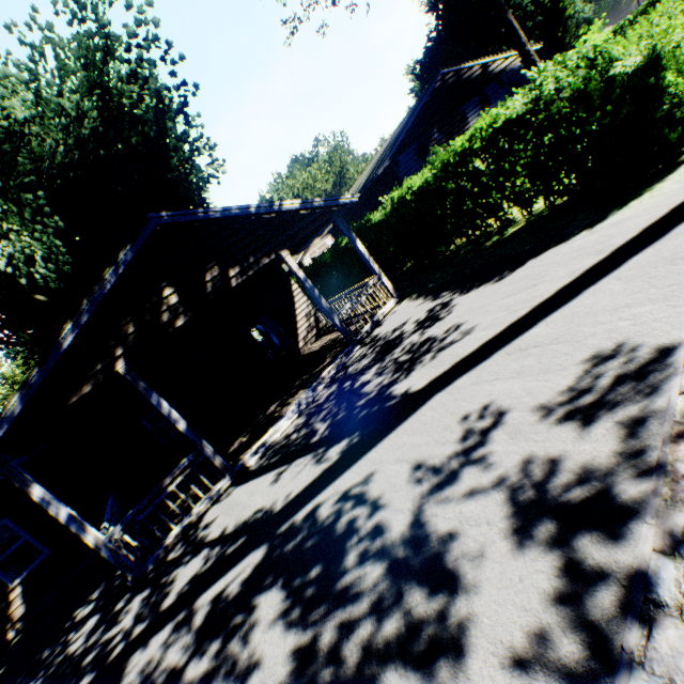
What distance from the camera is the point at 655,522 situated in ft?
7.68

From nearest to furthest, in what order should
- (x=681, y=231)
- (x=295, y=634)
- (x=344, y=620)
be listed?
1. (x=344, y=620)
2. (x=295, y=634)
3. (x=681, y=231)

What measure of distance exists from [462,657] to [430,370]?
169 inches

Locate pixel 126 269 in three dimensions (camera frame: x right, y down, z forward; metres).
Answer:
(-4.86, -1.63, 7.71)

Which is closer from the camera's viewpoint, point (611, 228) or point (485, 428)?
point (485, 428)

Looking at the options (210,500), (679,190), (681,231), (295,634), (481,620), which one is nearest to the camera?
(481,620)

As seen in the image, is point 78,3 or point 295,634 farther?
point 78,3

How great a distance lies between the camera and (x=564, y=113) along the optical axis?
686cm

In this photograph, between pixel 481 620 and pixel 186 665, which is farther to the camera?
pixel 186 665

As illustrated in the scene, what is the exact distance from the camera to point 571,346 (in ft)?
14.2

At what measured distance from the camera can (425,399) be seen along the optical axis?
5566 millimetres

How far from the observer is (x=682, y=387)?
2980 mm

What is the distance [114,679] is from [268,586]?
2.92m

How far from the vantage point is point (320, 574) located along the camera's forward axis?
3969mm

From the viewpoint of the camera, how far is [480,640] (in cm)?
245

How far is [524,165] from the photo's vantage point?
8070 millimetres

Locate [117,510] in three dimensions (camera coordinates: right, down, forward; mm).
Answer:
(-6208, 4645, 9438)

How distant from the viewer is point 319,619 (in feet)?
11.4

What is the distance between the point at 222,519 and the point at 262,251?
261 inches

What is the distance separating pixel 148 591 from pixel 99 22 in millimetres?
18472

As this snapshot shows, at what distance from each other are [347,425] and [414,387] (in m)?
1.51

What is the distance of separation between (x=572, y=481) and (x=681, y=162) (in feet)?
23.9

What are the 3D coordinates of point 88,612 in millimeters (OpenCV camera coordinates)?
(-5543, 5917, 7469)
